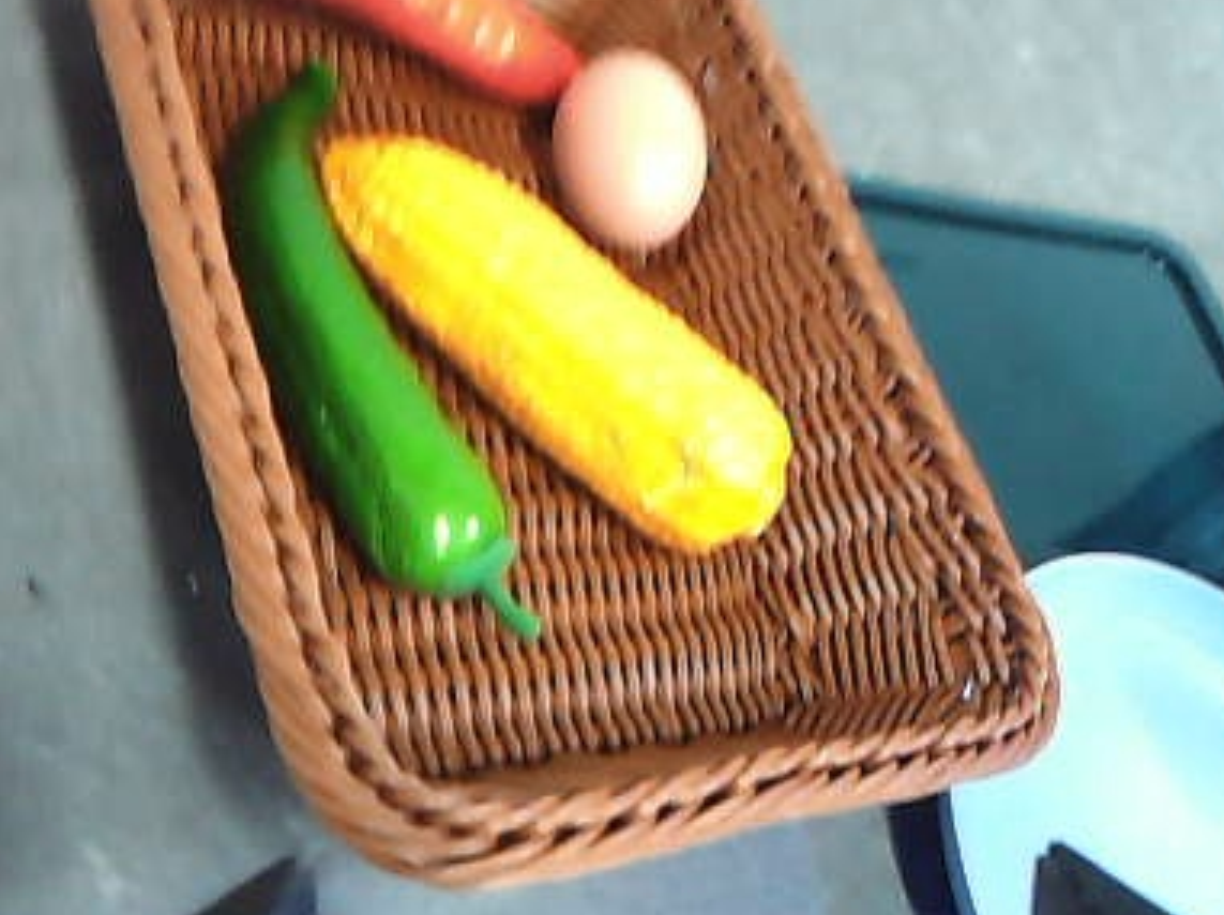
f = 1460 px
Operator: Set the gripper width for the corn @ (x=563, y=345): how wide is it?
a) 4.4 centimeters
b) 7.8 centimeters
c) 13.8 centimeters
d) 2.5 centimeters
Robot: a
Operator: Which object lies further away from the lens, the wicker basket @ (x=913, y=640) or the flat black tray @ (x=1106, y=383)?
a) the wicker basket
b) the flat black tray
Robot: b
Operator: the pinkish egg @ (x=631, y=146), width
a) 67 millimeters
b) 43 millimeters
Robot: b
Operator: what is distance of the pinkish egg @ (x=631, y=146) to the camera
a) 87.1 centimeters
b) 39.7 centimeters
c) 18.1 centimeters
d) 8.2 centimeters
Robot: b
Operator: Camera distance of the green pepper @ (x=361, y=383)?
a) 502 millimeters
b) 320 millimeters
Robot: b
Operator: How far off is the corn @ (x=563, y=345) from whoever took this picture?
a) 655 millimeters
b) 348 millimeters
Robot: b
